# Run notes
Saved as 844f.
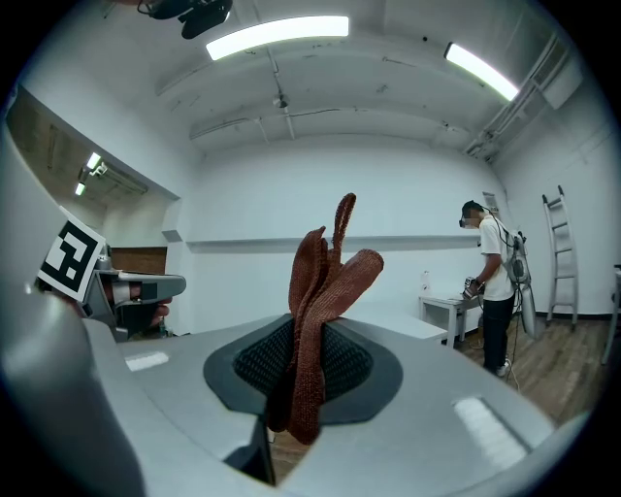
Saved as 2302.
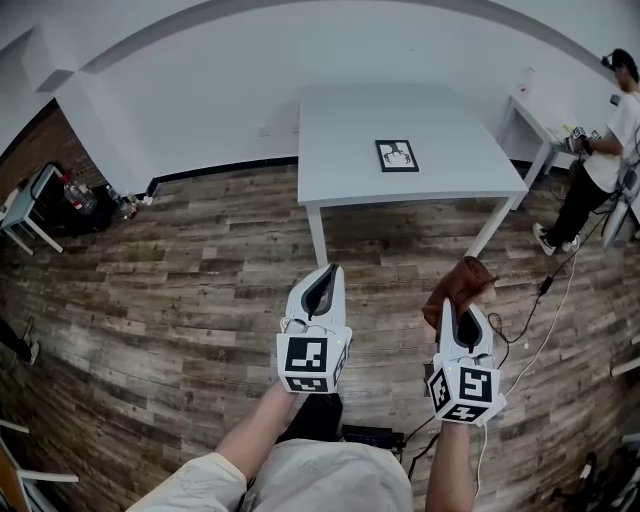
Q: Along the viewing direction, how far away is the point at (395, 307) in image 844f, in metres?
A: Roughly 1.46 metres from the viewpoint.
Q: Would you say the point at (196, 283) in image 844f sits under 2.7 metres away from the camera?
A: Yes.
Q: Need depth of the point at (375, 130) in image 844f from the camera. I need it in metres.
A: Somewhere near 1.69 metres.
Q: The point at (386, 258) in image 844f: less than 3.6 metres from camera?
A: Yes.
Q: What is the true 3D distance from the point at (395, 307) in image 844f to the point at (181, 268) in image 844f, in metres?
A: It comes to 2.78 metres.
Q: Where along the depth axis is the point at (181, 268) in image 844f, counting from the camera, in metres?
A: The depth is 1.63 metres.
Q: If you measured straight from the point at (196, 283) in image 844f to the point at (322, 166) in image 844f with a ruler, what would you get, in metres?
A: I get 2.36 metres.
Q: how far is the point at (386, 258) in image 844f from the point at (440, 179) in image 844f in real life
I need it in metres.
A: Somewhere around 1.43 metres.
